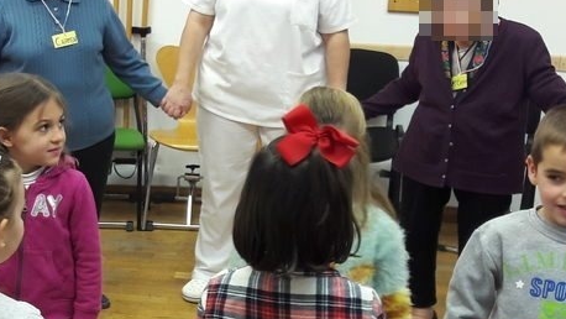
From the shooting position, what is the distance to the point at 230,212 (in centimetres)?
349

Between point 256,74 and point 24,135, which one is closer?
point 24,135

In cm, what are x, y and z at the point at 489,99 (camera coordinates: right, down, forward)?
(62, -18, 286)

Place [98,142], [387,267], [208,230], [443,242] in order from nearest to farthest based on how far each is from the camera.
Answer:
1. [387,267]
2. [98,142]
3. [208,230]
4. [443,242]

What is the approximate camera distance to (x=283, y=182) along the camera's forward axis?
129 centimetres

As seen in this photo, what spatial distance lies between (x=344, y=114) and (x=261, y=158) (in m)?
0.54

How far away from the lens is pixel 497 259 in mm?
1812

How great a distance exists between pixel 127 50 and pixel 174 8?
75.5 inches

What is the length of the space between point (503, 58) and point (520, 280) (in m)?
1.18

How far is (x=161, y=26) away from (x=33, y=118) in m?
2.99

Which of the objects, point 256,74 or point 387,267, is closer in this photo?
point 387,267

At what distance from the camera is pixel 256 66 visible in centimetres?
328

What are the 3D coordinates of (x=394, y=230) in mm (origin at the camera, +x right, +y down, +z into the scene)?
(213, 139, 1780)

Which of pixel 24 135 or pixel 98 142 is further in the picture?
pixel 98 142

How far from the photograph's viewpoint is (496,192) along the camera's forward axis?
2.95 m

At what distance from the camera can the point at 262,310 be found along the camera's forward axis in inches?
52.2

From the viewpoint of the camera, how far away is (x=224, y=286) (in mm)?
1353

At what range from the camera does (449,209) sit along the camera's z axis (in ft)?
16.6

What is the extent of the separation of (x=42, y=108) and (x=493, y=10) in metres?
1.55

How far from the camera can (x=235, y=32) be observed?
330 cm

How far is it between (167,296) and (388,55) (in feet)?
5.65

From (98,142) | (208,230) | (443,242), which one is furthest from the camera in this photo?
(443,242)

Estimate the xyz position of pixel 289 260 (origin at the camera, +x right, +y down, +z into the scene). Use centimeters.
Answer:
(1, 14, 130)
